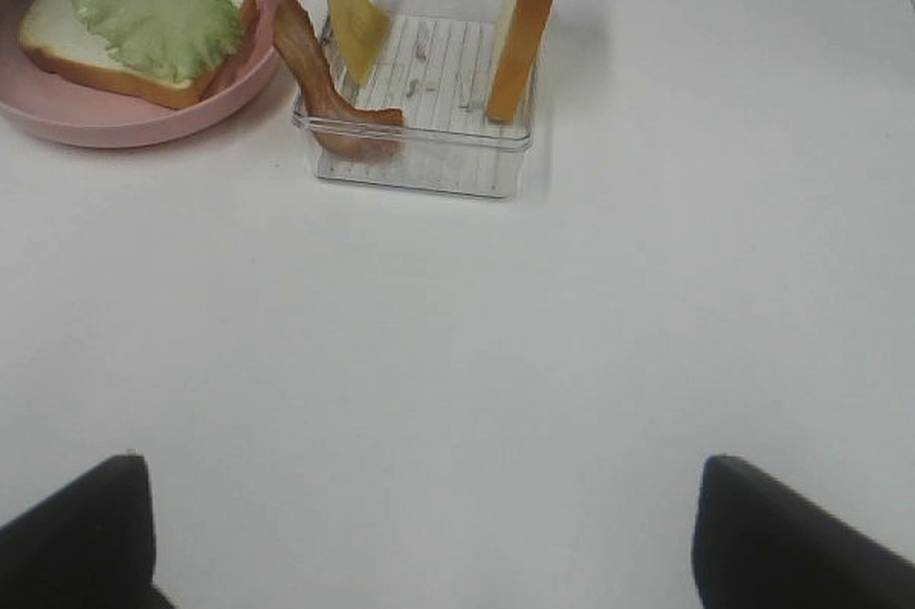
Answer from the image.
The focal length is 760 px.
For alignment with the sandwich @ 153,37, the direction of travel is left.
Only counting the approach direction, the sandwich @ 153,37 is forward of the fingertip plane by 40.5 cm.
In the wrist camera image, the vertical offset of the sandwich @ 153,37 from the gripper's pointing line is 6.1 cm up.
